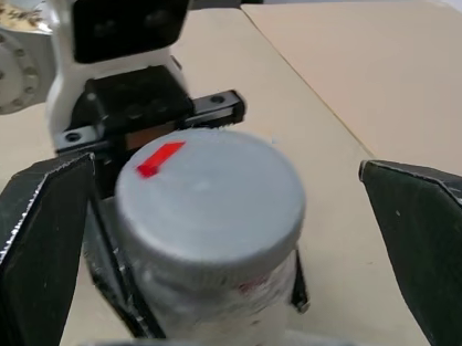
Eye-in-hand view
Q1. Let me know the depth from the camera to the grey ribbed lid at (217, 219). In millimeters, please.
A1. 104 millimeters

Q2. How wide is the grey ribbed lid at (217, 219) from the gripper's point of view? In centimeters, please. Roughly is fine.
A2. 5 centimeters

